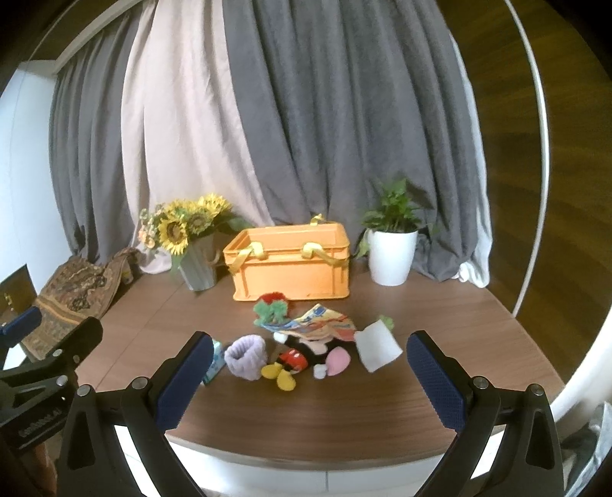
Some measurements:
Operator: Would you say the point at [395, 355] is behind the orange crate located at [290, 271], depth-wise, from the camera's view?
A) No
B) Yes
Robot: A
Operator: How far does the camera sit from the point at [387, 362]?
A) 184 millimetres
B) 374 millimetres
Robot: B
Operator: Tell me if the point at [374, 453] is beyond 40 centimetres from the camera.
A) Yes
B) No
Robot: B
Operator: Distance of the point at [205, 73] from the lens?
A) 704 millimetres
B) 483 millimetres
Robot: B
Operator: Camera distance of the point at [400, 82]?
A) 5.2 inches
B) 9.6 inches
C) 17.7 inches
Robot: C
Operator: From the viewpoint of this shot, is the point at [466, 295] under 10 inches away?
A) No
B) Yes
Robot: A
